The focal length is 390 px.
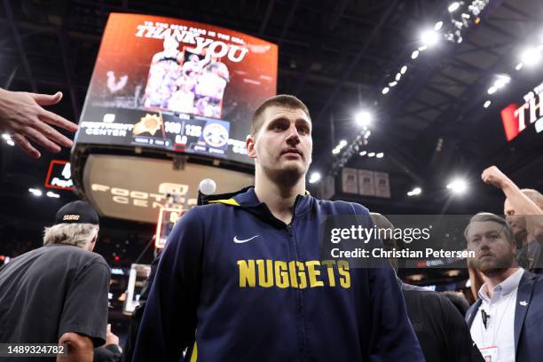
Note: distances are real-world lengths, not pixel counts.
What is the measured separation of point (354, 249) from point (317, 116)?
12293mm

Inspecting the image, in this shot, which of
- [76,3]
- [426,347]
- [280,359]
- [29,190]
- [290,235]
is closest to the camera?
[280,359]

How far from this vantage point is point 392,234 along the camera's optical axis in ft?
6.61

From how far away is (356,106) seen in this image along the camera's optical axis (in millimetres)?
12656

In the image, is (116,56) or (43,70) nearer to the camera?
(116,56)

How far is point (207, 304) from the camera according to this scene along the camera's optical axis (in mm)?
1570

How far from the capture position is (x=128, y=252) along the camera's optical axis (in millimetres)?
18328

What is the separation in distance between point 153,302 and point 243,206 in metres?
0.57

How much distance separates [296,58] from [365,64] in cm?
211

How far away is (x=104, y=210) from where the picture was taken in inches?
417

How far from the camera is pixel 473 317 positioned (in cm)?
283

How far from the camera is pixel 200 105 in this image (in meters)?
7.95

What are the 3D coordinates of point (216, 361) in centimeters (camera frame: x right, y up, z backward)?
(-20, -65, -141)

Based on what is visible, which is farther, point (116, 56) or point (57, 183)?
point (57, 183)

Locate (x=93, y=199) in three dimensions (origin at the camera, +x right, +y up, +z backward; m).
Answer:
(-4.46, -0.46, -9.78)

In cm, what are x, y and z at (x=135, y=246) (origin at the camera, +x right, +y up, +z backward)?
(-646, -309, -1848)

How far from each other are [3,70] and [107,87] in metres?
6.01

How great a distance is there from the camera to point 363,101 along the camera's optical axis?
12102mm

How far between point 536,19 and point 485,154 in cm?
413

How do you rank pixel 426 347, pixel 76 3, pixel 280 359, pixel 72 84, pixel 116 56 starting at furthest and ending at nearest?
1. pixel 72 84
2. pixel 76 3
3. pixel 116 56
4. pixel 426 347
5. pixel 280 359

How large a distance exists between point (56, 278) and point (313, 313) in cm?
180

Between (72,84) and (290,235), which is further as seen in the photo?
(72,84)

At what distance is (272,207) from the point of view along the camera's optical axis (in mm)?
1895
